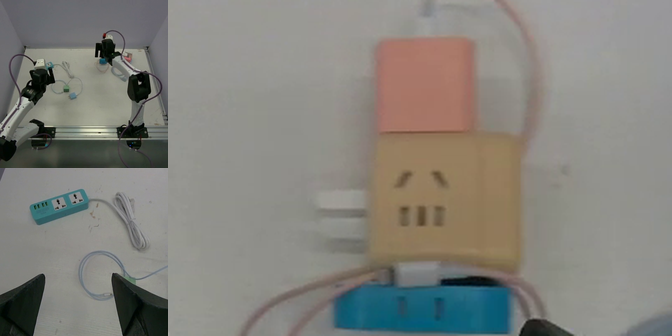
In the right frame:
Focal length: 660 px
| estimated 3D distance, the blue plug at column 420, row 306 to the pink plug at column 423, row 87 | 0.089m |
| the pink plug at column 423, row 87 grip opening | 0.039m |
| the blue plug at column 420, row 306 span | 0.062m |
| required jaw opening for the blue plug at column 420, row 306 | 0.015m |
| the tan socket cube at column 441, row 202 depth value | 0.239m |
